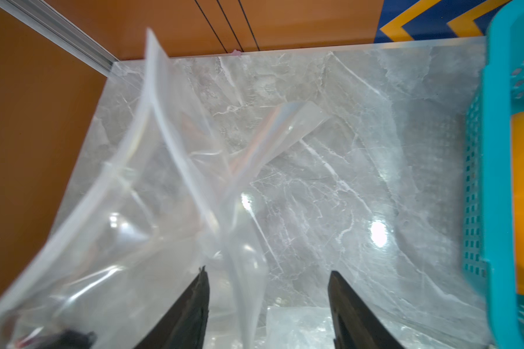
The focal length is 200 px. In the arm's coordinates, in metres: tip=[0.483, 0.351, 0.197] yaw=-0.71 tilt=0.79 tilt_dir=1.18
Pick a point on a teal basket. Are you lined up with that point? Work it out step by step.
Teal basket: at (491, 265)
Going straight down, the gripper lands at: (310, 250)
Offset right in the picture ≈ 0.127 m
Offset up in the picture ≈ 0.004 m
Picture right, in the arm's axes = (cos(yaw), sin(yaw)) = (cos(-0.71), sin(-0.71)) = (0.758, -0.652)
Picture up, in the arm's axes = (-sin(yaw), cos(yaw)) = (0.652, 0.758)
Move = offset right × picture right + offset up × picture up = 0.127 × (0.758, -0.652) + 0.004 × (0.652, 0.758) = (0.099, -0.080) m
New position = tip + move = (0.483, 0.351) + (0.099, -0.080) = (0.582, 0.271) m
Length of the move = √(0.099² + (-0.080)²) = 0.127 m
Lined up (within 0.02 m)? 0.127 ≥ 0.02, so no
